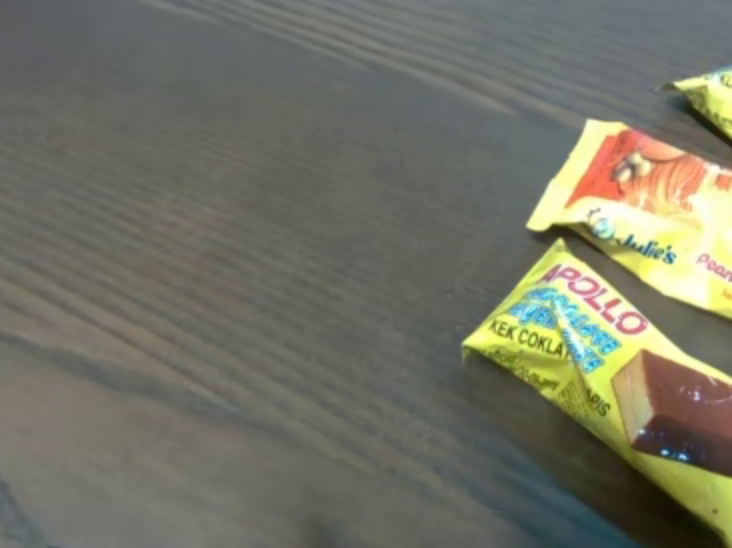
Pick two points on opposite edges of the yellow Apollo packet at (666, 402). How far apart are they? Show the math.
Physical size ≈ 3.4 cm
Opposite edges: (626, 456), (697, 362)
Apparent size = sqrt((697 - 626)^2 + (456 - 362)^2) = 118 px
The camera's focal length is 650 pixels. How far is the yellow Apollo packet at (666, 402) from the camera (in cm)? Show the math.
Depth = focal length * physical size / apparent size = 650 * 3.4 / 118 = 18.7 cm
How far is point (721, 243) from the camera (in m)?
0.218
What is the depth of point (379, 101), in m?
0.291
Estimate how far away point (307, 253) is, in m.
0.244
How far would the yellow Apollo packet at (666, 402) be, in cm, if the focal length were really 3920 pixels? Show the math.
Depth = focal length * physical size / apparent size = 3920 * 3.4 / 118 = 112.9 cm
